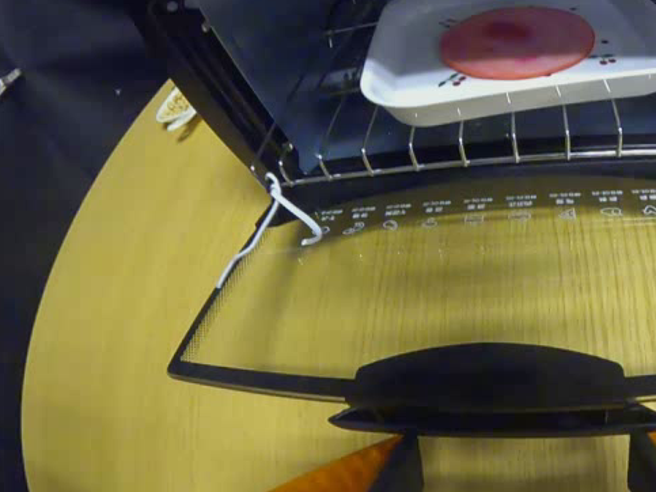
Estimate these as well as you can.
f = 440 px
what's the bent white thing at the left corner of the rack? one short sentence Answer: It looks like a white metal hook linking the rack to the door.
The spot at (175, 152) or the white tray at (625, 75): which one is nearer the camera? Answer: the white tray at (625, 75)
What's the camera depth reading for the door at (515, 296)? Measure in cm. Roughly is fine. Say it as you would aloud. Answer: twenty centimetres
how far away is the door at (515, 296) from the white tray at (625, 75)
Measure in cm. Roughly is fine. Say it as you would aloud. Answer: thirteen centimetres
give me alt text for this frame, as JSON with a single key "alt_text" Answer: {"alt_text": "Looking down at an open toaster oven with a glass door, a wire rack, and a white tray holding a round red item"}
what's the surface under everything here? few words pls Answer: Light wood-grain round table
